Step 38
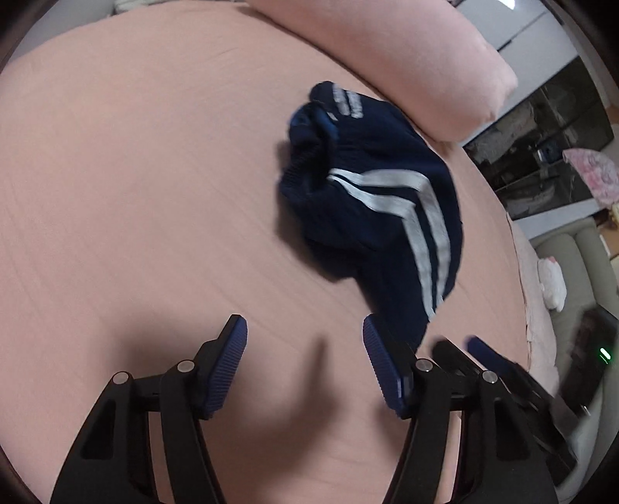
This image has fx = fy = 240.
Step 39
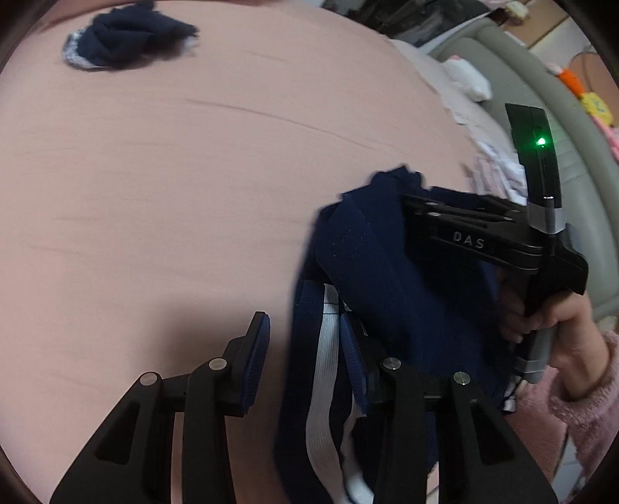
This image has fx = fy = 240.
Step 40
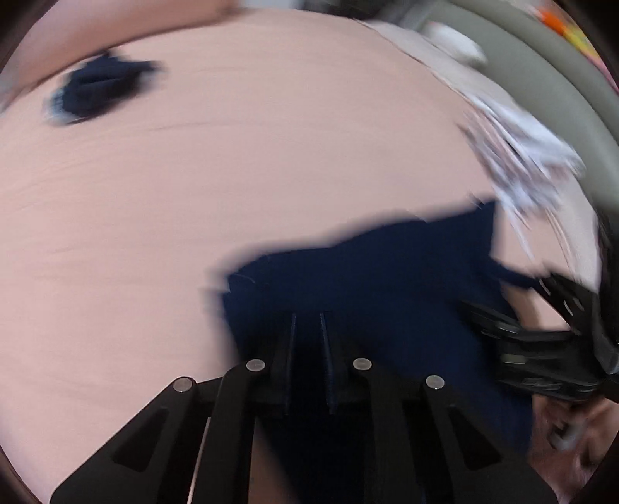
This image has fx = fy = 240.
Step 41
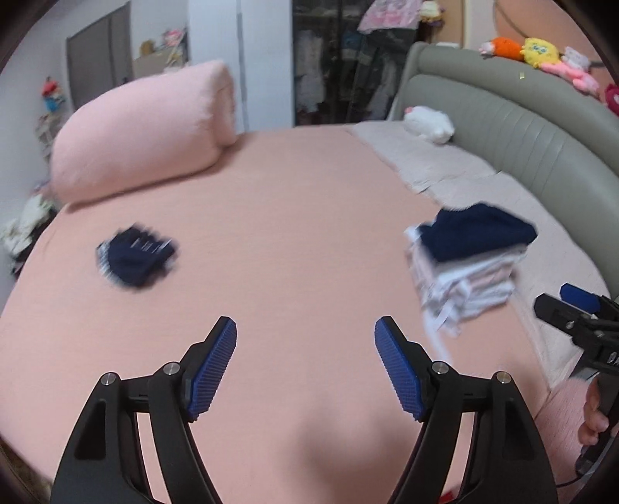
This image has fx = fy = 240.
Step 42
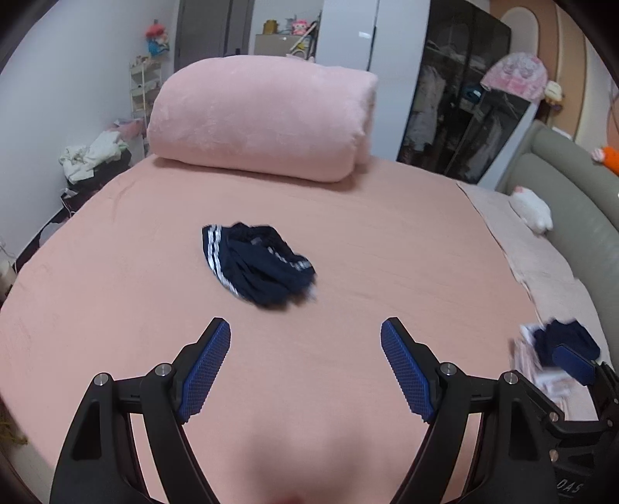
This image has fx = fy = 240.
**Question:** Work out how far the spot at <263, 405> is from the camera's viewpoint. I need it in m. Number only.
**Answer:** 0.281

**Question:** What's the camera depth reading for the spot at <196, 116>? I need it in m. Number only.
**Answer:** 0.592

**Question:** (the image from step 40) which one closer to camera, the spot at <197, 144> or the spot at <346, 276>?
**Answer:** spot at <346, 276>

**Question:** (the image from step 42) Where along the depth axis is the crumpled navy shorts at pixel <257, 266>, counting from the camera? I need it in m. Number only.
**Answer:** 0.404

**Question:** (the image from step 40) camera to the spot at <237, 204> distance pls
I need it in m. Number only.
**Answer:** 0.162

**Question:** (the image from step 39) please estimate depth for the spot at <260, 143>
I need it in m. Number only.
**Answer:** 0.187

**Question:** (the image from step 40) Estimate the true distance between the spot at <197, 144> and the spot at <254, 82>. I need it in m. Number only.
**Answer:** 0.138

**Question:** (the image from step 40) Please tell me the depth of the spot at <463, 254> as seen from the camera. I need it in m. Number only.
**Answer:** 0.180

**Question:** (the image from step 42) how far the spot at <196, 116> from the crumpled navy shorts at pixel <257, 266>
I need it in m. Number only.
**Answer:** 0.549

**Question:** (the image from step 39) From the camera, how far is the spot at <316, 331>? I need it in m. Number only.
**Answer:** 0.130

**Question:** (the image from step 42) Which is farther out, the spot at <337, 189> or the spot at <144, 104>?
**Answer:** spot at <144, 104>

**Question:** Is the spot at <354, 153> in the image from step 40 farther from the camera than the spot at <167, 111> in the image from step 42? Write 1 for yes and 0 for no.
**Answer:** 0

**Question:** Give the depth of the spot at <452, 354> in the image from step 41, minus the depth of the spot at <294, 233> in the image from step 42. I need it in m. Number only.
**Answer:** -0.232

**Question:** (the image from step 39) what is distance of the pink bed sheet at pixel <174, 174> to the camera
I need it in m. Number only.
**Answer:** 0.146

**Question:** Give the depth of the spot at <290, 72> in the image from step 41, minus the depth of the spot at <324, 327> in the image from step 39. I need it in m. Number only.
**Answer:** 1.369

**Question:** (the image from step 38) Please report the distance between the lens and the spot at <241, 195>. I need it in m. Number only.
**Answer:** 0.152

